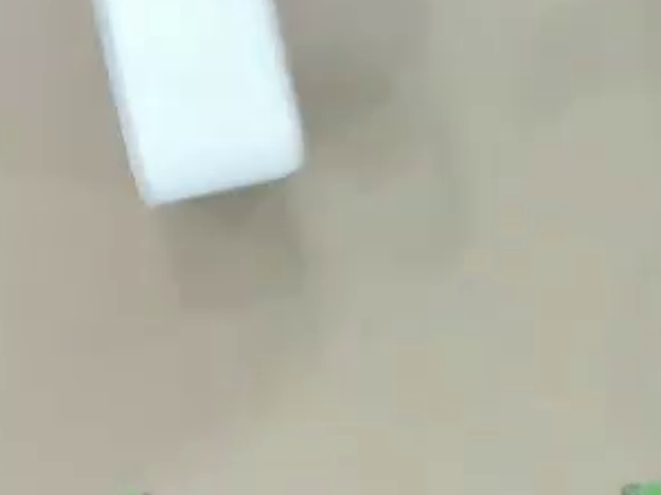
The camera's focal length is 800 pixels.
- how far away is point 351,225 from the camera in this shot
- 30.7 centimeters, roughly.
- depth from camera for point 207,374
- 30.4 centimeters or so.
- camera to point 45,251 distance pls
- Roughly 29.2 centimeters from the viewpoint.
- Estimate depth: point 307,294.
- 30.7 centimeters, roughly.
